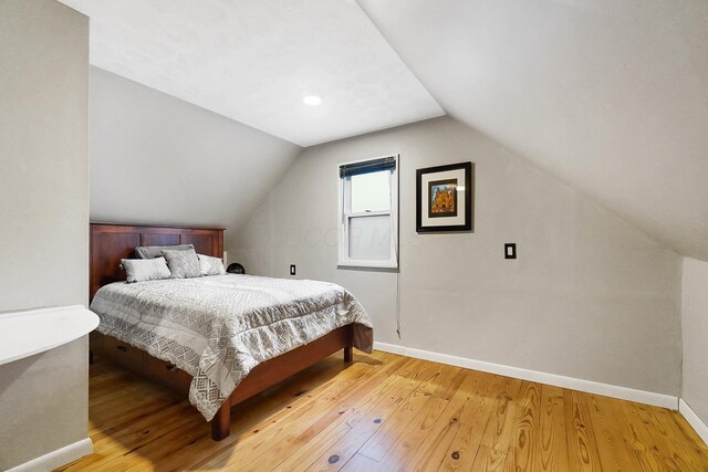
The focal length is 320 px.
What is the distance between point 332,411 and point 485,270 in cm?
171

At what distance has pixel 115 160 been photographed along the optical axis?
2754 millimetres

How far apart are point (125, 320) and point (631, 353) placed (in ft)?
12.1

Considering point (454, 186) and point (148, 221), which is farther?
point (148, 221)

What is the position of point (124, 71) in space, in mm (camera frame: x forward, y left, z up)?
(2223, 1615, 1160)

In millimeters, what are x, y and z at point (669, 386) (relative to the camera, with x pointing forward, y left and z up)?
(2143, -2142, -1021)

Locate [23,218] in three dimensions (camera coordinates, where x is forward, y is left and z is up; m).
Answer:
(1.52, 1.59, 0.09)

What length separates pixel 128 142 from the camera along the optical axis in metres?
2.69

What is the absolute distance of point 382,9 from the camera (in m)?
1.51

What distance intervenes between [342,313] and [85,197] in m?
1.94

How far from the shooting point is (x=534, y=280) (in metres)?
2.58

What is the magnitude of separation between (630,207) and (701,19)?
65.4 inches

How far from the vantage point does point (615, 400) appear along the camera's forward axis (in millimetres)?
2254

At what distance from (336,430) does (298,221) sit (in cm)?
255

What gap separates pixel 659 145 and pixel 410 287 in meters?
2.35

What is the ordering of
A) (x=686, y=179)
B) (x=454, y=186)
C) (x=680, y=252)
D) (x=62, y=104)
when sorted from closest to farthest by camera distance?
(x=686, y=179), (x=62, y=104), (x=680, y=252), (x=454, y=186)

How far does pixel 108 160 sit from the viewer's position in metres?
2.72

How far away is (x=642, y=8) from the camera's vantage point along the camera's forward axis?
576 mm

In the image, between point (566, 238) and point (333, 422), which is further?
point (566, 238)

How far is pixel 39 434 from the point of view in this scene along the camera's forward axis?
60.0 inches

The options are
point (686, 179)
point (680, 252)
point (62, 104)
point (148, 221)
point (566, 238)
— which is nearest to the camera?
point (686, 179)

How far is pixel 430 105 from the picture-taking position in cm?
278
